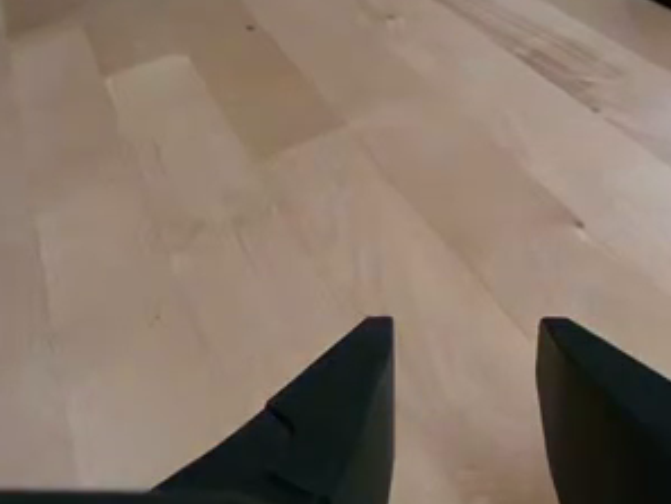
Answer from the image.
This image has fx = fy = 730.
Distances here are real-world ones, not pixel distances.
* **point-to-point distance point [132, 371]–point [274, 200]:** 3.7 inches
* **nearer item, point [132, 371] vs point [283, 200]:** Point [132, 371]
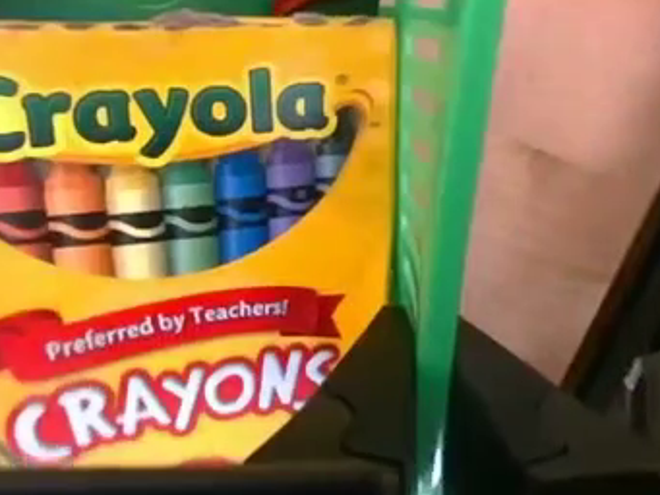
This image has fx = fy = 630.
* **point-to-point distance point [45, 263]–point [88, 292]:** 0.4 inches
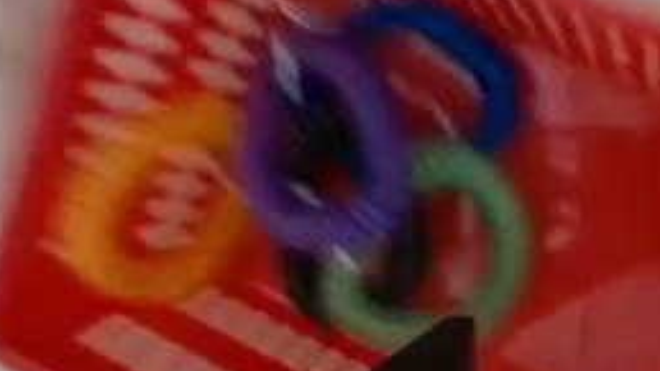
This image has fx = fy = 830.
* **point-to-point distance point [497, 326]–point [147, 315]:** 3.4 inches
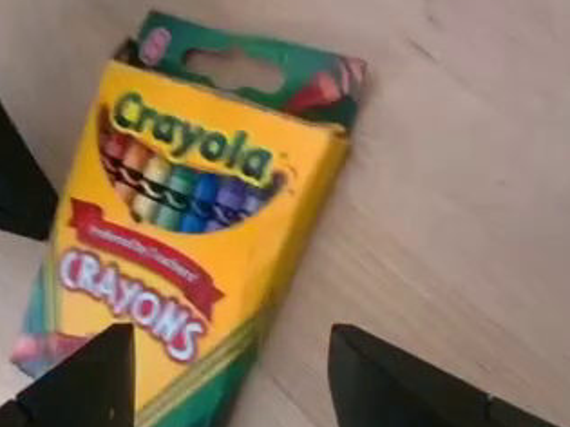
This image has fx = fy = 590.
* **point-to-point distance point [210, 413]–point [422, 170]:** 3.0 inches
